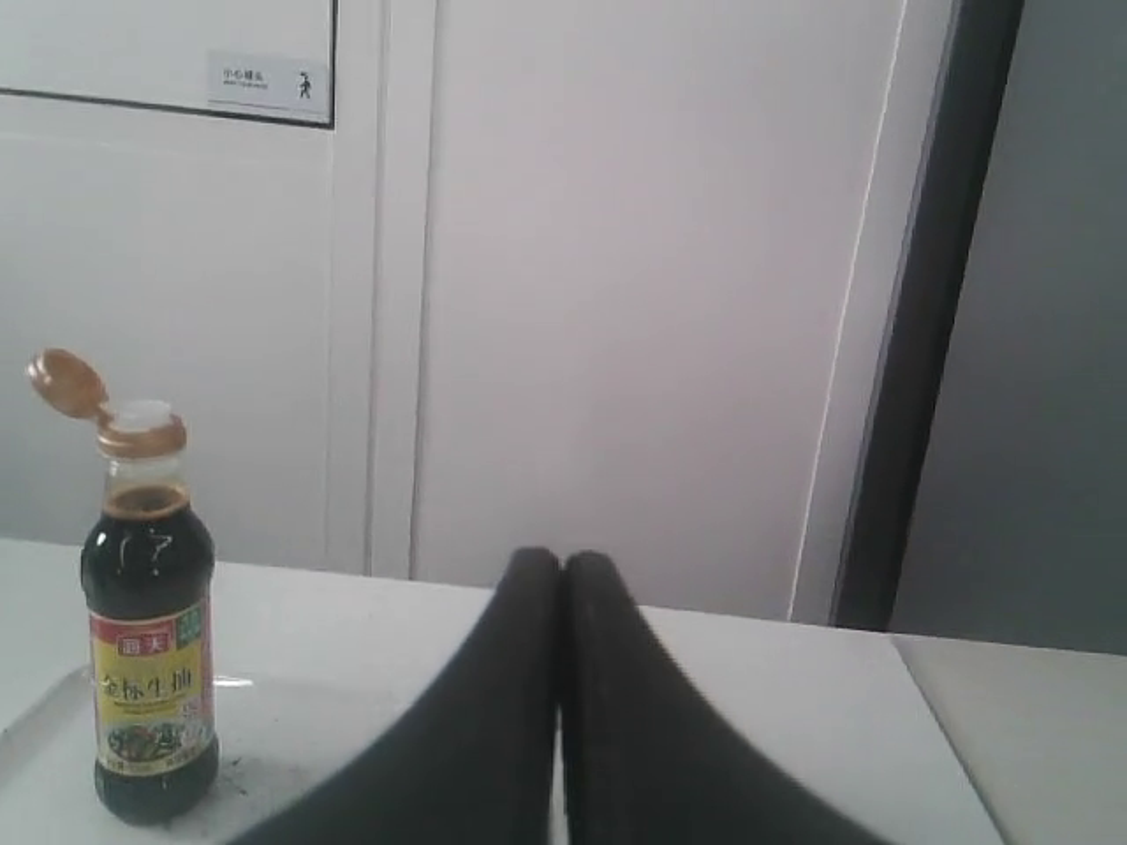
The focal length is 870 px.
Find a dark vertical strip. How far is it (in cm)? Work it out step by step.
Location: (927, 300)
Edges: (896, 306), (952, 318)
Size in the image = √((952 - 896)² + (318 - 306)²) = 57 px
Physical size ≈ 6.7 cm
Depth = focal length × physical size / size in the image = 870 × 6.7 / 57 = 102.3 cm
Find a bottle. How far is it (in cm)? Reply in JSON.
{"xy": [152, 652], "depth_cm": 46.6}
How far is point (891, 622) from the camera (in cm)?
116.7
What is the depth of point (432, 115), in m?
1.065
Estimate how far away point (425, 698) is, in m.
0.080
